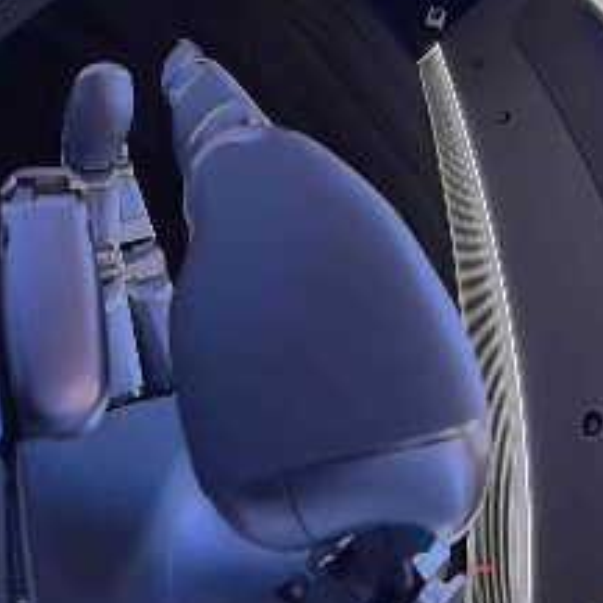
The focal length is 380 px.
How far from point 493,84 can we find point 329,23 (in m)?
1.12

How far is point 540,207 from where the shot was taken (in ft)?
5.03

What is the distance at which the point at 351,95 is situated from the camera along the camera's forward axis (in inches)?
61.42

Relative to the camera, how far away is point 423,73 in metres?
2.57

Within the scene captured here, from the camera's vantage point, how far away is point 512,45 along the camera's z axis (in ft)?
6.65

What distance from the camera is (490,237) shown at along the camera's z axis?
1680 mm

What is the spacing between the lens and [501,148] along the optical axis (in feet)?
5.99

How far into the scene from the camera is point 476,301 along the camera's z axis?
1.59 m

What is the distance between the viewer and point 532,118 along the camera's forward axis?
5.701 feet

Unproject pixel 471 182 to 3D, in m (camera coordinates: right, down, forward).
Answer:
(0.918, -0.454, 1.891)

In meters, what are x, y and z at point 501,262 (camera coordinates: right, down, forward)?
(0.885, -0.092, 1.580)

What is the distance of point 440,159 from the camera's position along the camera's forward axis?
2.14 m

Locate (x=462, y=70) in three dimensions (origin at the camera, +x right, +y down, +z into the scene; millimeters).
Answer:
(1181, -1182, 2311)
